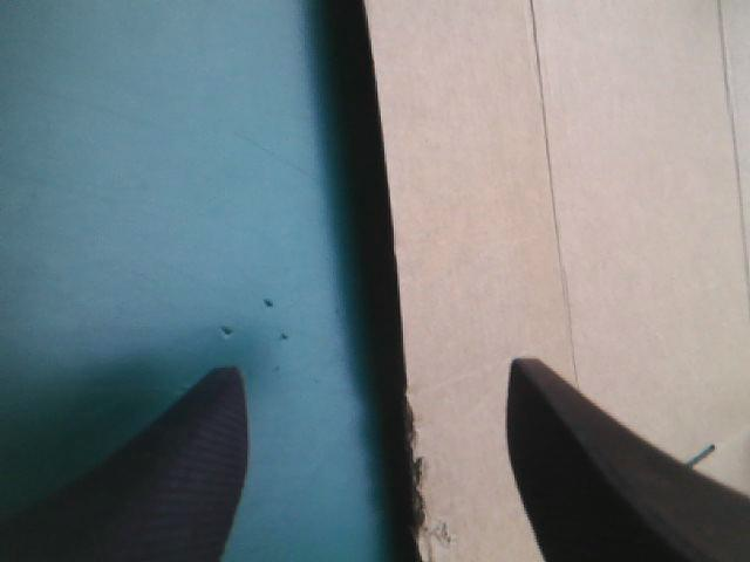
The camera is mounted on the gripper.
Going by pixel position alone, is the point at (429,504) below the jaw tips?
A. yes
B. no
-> A.
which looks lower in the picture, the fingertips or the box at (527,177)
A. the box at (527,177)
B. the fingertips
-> B.
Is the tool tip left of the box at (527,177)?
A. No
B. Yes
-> B.
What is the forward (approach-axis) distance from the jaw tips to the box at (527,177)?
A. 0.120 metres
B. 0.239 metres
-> A.
